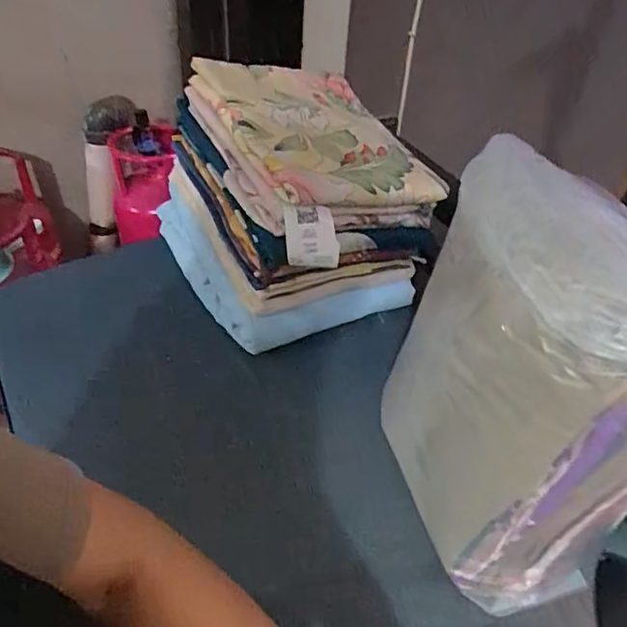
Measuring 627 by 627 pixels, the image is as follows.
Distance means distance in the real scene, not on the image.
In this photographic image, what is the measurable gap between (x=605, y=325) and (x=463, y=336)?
0.121 meters

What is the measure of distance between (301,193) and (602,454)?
0.408 meters

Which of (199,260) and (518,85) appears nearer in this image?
(199,260)

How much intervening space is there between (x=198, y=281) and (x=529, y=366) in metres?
0.552

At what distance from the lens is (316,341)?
2.591 ft

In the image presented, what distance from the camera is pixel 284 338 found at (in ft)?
2.497

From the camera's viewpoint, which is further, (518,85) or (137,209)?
(137,209)

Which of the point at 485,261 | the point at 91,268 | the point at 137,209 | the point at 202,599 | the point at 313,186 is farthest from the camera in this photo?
the point at 137,209

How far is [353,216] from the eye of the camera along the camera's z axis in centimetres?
68.1

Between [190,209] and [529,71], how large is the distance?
0.778m

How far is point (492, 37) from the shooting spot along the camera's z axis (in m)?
1.022

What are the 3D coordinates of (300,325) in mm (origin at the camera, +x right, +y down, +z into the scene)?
(-18, 17, 756)

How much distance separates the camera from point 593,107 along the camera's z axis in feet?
4.012

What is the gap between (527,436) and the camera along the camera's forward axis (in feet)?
1.395

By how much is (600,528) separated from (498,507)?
104 mm

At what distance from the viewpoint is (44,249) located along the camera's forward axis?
1358 millimetres

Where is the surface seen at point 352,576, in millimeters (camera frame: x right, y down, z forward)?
(41, 273, 562)

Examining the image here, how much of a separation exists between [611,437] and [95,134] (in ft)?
5.242

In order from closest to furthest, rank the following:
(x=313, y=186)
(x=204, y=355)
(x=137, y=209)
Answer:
(x=313, y=186) → (x=204, y=355) → (x=137, y=209)

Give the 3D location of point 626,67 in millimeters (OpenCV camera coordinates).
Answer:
(660, -520, 1142)

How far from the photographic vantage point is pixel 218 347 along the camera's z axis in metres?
0.811

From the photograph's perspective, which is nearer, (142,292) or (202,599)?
(202,599)

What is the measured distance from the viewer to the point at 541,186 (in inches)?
15.98
